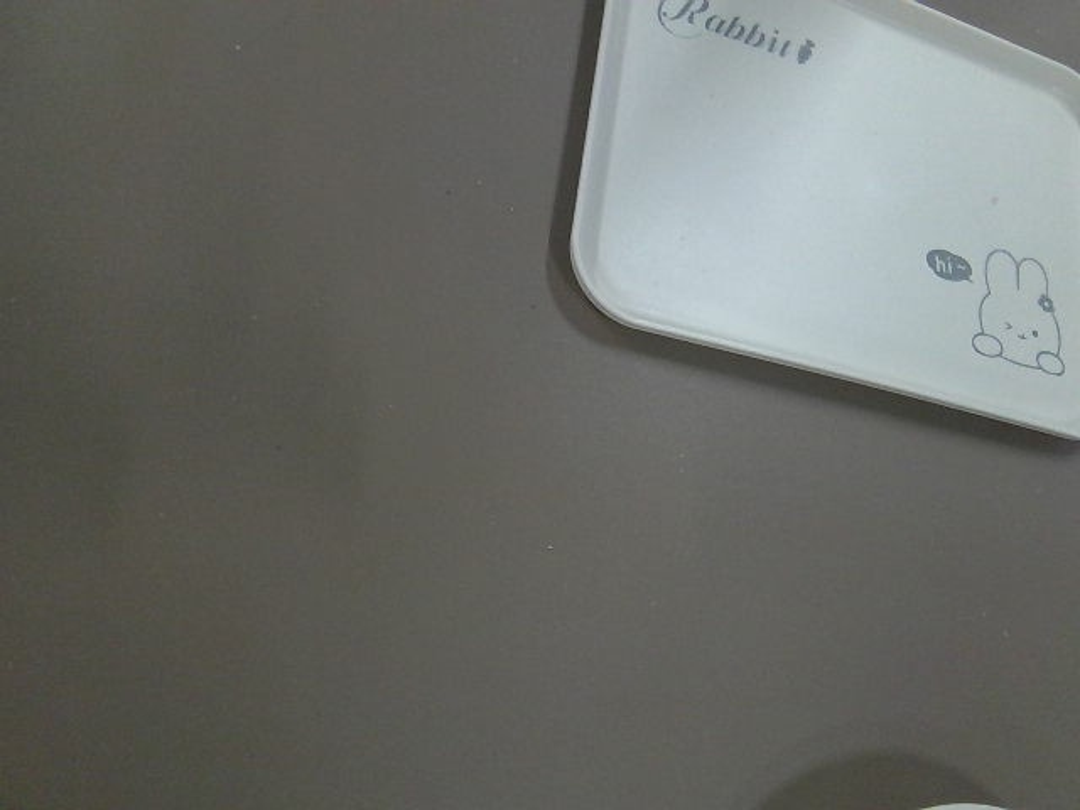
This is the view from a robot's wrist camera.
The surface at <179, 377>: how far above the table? 0.0 centimeters
